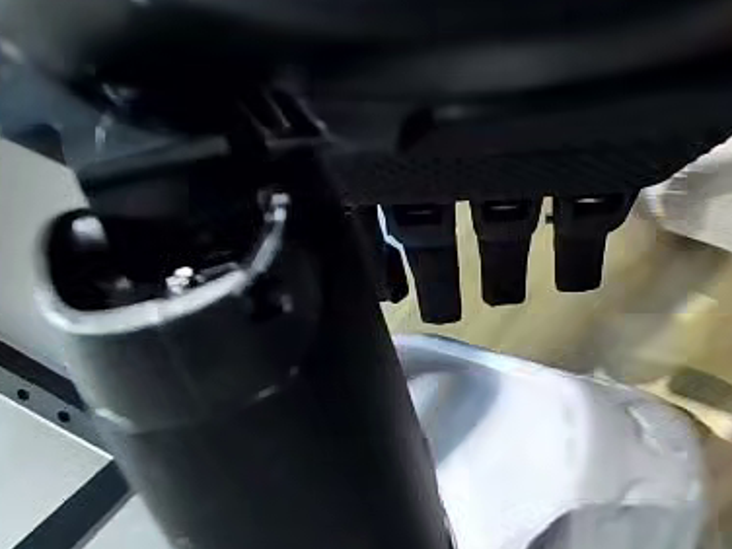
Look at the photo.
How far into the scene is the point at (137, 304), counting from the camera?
5.6 centimeters

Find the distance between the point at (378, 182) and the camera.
6.9 centimeters

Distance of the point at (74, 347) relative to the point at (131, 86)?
2.4 centimeters

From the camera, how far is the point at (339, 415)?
6.3 centimeters

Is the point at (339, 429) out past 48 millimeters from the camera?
yes

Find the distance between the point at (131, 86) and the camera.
5.4 centimeters

